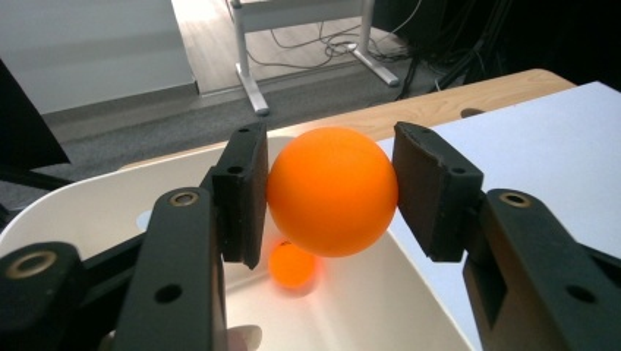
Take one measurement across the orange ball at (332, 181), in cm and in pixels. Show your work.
Physical size ≈ 4.6 cm
Opposite edges: (332, 126), (332, 256)
Apparent size = 256 − 126 = 130 px
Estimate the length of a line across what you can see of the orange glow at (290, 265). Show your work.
Physical size ≈ 3.9 cm
Opposite edges: (272, 255), (311, 278)
Apparent size = √((311 − 272)² + (278 − 255)²) = 45 px
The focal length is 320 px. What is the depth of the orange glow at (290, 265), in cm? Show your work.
Distance = focal length × physical size / apparent size = 320 × 3.9 / 45 = 27.7 cm
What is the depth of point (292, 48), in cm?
216.9
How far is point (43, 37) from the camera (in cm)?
130.1
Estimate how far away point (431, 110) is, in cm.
53.3
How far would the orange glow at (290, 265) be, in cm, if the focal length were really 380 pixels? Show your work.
Distance = focal length × physical size / apparent size = 380 × 3.9 / 45 = 32.9 cm
